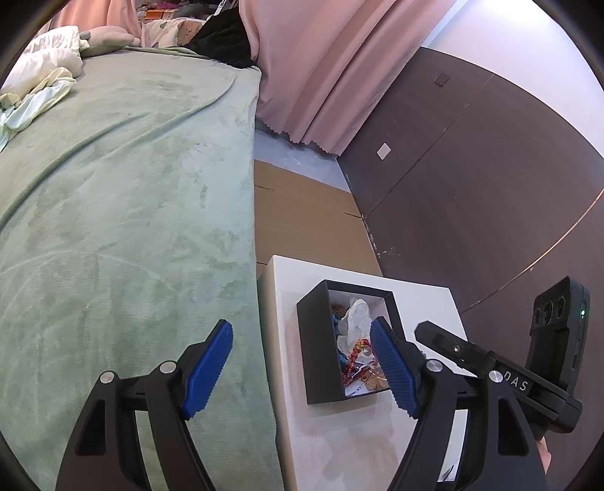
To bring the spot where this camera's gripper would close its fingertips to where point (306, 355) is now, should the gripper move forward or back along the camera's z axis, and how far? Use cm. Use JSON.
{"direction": "forward", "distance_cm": 9.3}

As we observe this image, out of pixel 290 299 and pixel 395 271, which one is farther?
pixel 395 271

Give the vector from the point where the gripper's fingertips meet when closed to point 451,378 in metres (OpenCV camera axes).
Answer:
(0.054, 0.008, -0.068)

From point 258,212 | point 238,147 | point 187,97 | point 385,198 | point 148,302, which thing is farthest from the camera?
point 385,198

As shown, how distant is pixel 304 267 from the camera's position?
0.308 meters

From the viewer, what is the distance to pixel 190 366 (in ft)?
0.237

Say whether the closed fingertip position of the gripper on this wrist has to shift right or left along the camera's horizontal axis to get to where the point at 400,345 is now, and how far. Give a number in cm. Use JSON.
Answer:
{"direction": "right", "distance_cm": 4.2}

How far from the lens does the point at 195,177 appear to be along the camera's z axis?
1.013 feet

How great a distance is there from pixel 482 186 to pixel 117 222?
1.092 meters

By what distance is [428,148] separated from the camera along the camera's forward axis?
959mm

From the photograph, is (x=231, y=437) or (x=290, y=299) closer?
(x=231, y=437)

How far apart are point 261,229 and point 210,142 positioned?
575 millimetres

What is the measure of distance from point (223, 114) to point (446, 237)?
0.929m

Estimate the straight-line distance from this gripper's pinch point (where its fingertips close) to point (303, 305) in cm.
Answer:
12.1

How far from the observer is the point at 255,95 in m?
0.653

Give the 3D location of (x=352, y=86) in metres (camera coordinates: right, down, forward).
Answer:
(0.324, -1.103, 1.163)

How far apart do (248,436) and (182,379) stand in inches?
5.88

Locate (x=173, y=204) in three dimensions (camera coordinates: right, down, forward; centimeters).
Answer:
(-16.5, -6.9, 26.2)

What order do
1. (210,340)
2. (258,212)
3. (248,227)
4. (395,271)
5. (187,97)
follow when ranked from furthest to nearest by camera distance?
(395,271) > (258,212) > (187,97) > (248,227) > (210,340)

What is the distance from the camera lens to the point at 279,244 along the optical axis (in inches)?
37.19

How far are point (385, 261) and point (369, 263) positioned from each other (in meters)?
0.088

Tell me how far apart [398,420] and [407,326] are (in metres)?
0.157

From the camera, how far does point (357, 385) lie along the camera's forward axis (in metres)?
0.232

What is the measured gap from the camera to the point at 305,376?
216 mm

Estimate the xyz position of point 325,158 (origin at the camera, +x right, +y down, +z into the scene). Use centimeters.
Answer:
(17.9, -75.9, 165.0)

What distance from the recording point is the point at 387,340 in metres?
0.094

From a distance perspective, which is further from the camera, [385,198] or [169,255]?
[385,198]
